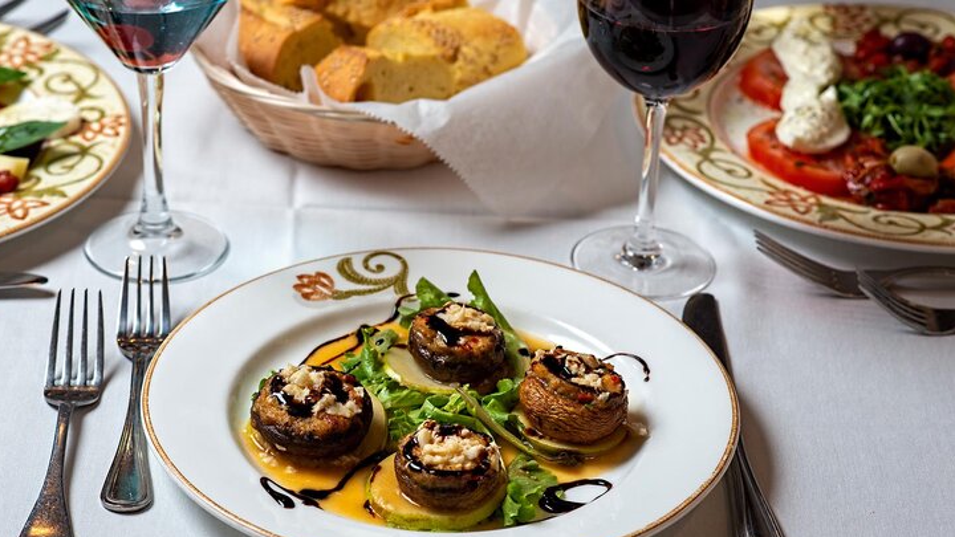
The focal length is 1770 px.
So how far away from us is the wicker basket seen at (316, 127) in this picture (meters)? 0.966
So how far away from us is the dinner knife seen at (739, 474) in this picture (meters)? 0.753
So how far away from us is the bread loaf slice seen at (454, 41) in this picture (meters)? 1.044
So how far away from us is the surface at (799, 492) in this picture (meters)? 0.762
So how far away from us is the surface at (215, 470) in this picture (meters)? 0.715
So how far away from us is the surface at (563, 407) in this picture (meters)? 0.730
